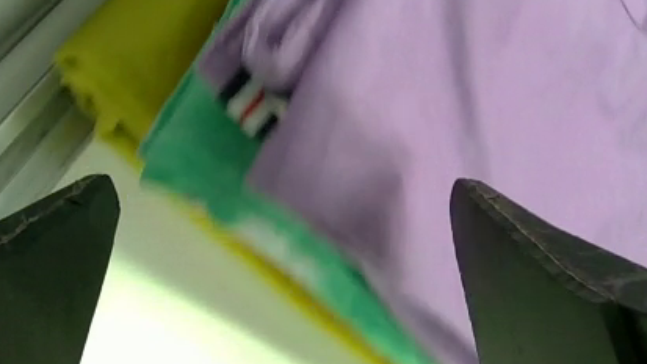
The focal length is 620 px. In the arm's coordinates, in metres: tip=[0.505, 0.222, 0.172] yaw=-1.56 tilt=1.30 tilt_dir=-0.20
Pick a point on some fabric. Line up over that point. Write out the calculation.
Fabric: at (602, 63)
Where the gripper would land: (281, 192)
Offset right in the image: about 0.176 m
Offset up in the image: about 0.086 m
Image right, in the arm's axes = (cos(yaw), sin(yaw)) = (cos(-1.56), sin(-1.56)) = (0.011, -1.000)
Image up, in the arm's axes = (-sin(yaw), cos(yaw)) = (1.000, 0.011)
Move = offset right * image right + offset up * image up = 0.176 * (0.011, -1.000) + 0.086 * (1.000, 0.011) = (0.088, -0.175) m
Goal = tip + move = (0.505, 0.222) + (0.088, -0.175) = (0.593, 0.047) m
Length of the move = sqrt(0.088^2 + (-0.175)^2) = 0.196 m
Lined up before moving (within 0.02 m)? 0.196 >= 0.02, so no
